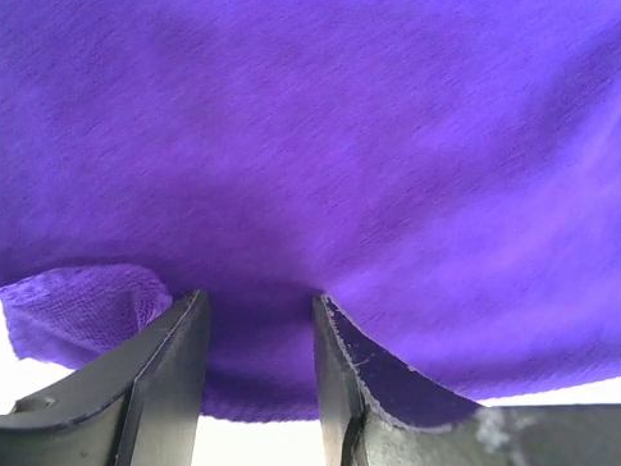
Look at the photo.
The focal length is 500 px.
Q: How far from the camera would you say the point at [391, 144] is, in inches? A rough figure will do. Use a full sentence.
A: The point at [391, 144] lies at roughly 6in from the camera.
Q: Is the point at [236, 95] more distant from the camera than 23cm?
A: No
